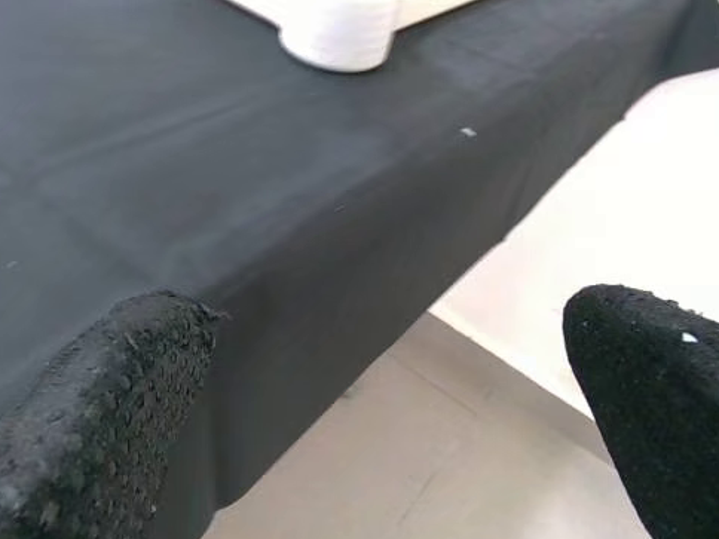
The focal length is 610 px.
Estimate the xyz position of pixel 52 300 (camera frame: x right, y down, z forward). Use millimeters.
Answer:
(-81, 8, 158)

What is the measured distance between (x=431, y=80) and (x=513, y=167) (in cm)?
7.0

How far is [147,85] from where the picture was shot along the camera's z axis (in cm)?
24.1

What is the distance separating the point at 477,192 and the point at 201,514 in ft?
0.625

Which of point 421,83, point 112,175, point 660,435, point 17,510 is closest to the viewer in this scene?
point 17,510

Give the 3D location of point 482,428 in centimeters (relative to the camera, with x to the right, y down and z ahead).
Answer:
(19.3, 25.0, 96.8)

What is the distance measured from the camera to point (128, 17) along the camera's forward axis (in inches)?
11.01

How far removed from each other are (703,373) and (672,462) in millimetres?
12

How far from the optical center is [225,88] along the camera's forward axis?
0.251 metres

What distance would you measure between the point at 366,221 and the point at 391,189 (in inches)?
0.76

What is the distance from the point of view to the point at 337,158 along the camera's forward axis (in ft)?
0.764

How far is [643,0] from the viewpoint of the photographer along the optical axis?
0.487m

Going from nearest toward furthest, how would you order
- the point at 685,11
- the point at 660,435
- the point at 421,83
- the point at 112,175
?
the point at 660,435 < the point at 112,175 < the point at 421,83 < the point at 685,11

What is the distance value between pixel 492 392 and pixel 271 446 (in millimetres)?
835

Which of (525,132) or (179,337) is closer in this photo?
(179,337)

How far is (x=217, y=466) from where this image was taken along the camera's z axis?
210 millimetres

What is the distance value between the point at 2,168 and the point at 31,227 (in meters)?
0.031

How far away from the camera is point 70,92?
22.7cm

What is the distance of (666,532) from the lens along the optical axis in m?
0.075

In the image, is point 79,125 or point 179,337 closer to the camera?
point 179,337

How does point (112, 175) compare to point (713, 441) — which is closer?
point (713, 441)

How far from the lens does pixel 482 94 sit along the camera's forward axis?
298mm

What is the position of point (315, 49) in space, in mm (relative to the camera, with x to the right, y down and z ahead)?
(-20, -99, 273)
